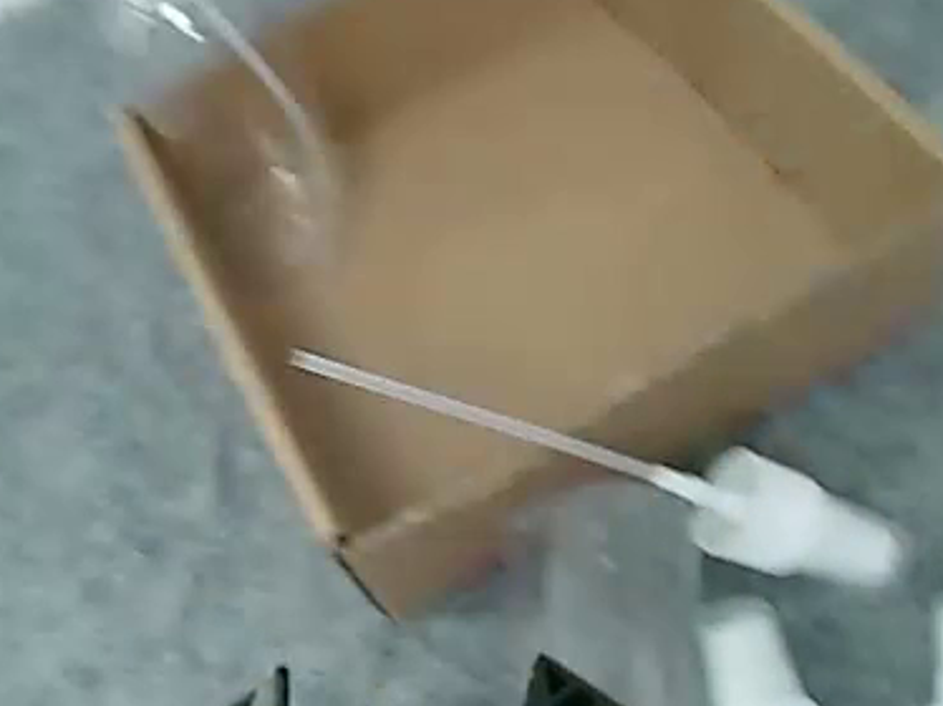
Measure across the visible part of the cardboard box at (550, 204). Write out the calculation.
Real size: about 15.3 cm
Edge pixels: (239, 380), (834, 44)
Apparent size = sqrt((834 - 239)^2 + (380 - 44)^2) = 683 px
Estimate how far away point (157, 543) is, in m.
0.306
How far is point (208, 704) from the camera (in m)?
0.280
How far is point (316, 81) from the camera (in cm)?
32.7
